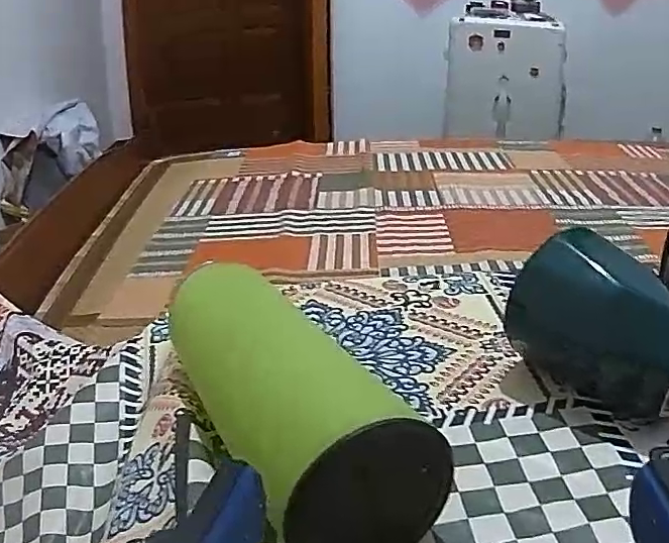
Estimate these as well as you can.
I'm trying to figure out how much farther back the point at <45, 463> is than the point at <198, 542>. Any idea in inches? No need to be exact. Say it as you would aloud.
=> eight inches
the point at <353, 345> vs the green cup seen at <304, 411>, which is further away
=> the point at <353, 345>
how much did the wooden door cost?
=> can't tell from the photo
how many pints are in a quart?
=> two pints
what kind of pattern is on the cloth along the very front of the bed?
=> it has a checkerboard pattern of grey and white squares.
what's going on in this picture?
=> a lime green cylinder with a black end and a dark teal rounded object lie on a bed with patterned covers, with a brown door and a white cabinet-like object behind.
